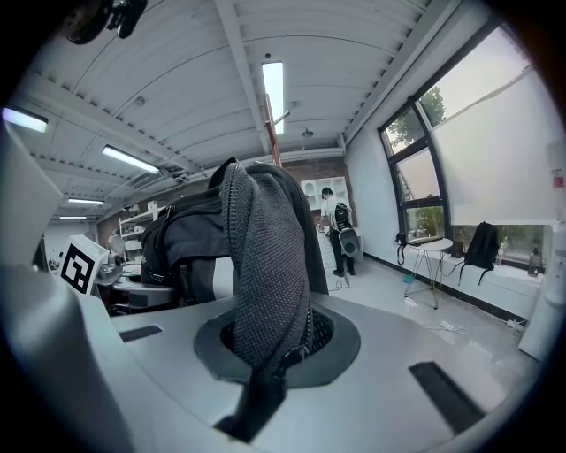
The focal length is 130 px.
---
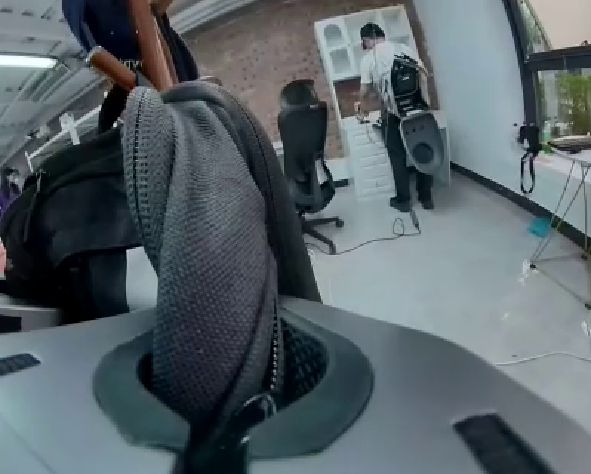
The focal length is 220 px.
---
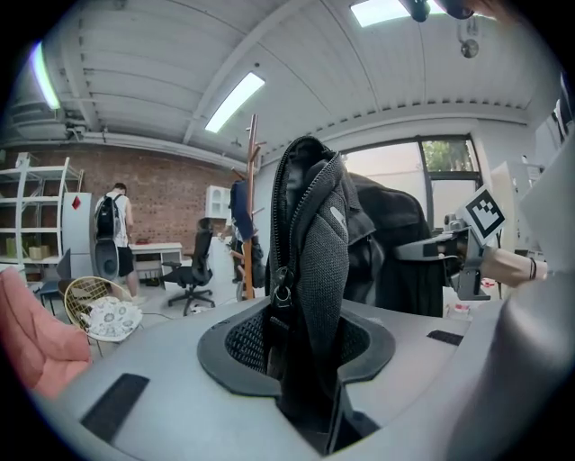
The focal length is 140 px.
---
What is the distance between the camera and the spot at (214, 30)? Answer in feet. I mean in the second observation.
6.0
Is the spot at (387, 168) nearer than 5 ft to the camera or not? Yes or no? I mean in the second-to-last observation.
no
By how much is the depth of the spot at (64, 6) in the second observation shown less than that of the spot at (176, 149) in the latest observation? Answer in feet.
6.0
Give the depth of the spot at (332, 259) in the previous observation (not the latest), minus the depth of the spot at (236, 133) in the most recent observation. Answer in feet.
-2.0
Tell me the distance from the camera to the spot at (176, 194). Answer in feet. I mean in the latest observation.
7.2
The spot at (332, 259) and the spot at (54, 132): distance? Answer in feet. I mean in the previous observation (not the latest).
16.7
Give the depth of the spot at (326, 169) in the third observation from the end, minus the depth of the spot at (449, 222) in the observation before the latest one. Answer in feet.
4.5
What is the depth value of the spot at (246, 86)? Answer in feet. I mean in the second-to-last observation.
7.3
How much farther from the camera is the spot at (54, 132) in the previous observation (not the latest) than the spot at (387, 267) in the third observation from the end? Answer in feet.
1.0
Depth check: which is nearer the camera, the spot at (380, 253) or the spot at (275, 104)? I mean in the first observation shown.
spot at (275, 104)
